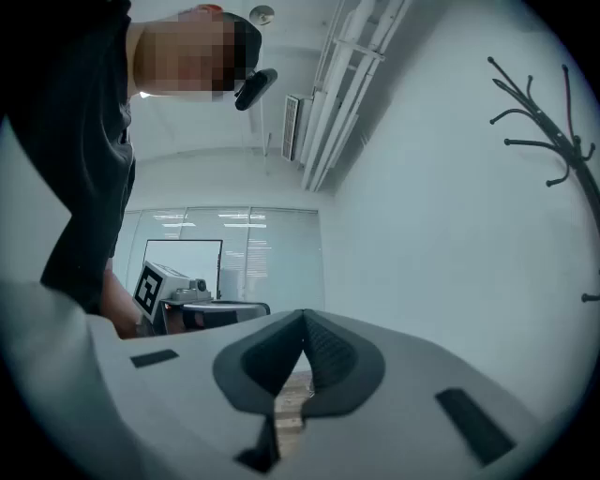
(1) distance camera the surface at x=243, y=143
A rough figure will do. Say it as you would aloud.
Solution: two hundred seven centimetres
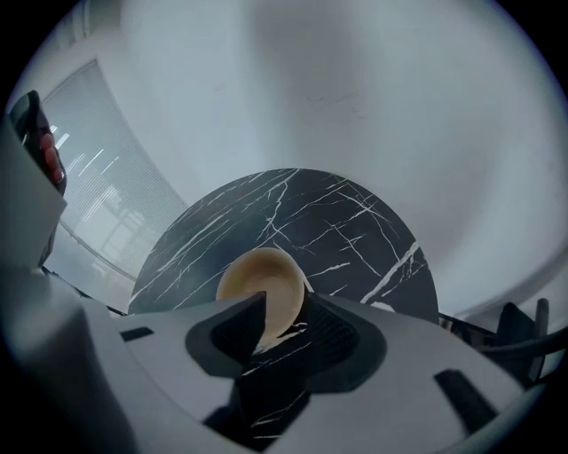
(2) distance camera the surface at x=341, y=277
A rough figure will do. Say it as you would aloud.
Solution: seventeen centimetres
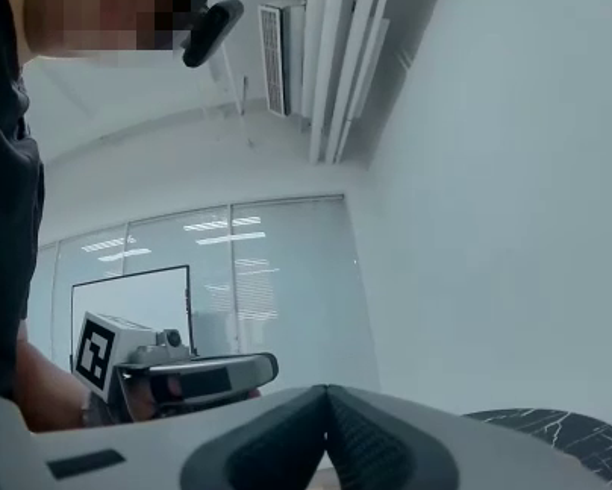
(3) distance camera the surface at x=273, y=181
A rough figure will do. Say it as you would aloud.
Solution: two hundred nineteen centimetres
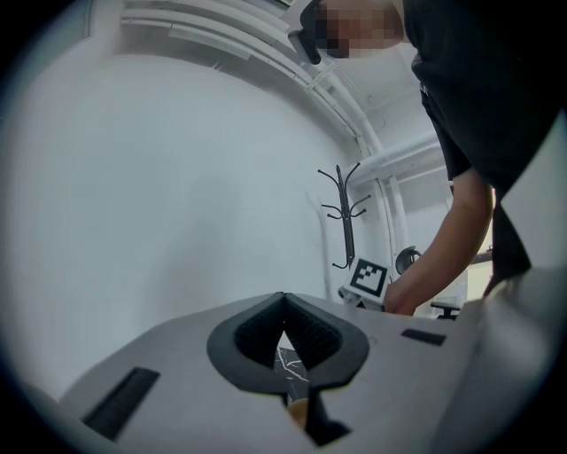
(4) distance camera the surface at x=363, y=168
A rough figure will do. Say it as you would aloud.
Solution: one hundred thirty-one centimetres
